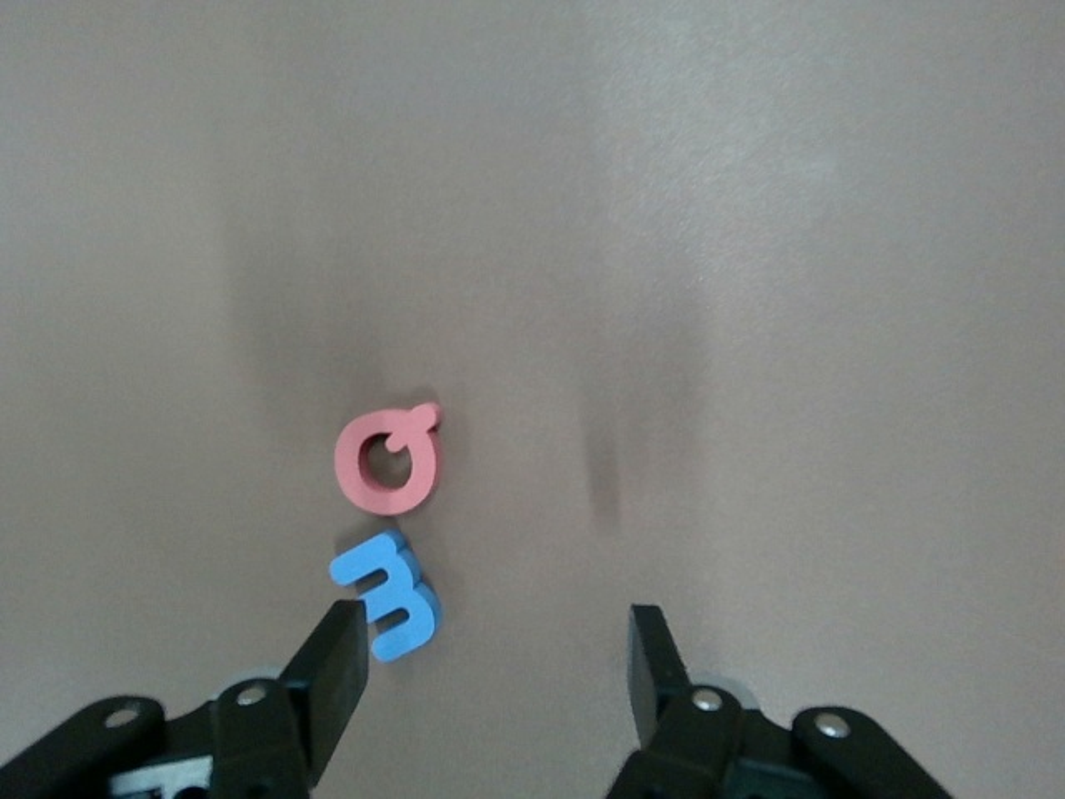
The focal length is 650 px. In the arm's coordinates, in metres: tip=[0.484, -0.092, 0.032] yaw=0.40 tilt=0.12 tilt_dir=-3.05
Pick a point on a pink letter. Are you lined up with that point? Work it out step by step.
Pink letter: at (408, 428)
Where the gripper would land: (519, 596)
Offset right in the image ~ -0.032 m
Offset up in the image ~ 0.055 m
Image right, in the arm's axes = (cos(yaw), sin(yaw)) = (cos(0.40), sin(0.40)) = (0.921, 0.389)
Image up, in the arm's axes = (-sin(yaw), cos(yaw)) = (-0.389, 0.921)
Move = offset right * image right + offset up * image up = -0.032 * (0.921, 0.389) + 0.055 * (-0.389, 0.921) = (-0.051, 0.038) m
New position = tip + move = (0.484, -0.092) + (-0.051, 0.038) = (0.433, -0.054) m
Distance to move = sqrt((-0.051)**2 + 0.038**2) = 0.064 m
Lined up (within 0.02 m)? 0.064 >= 0.02, so no
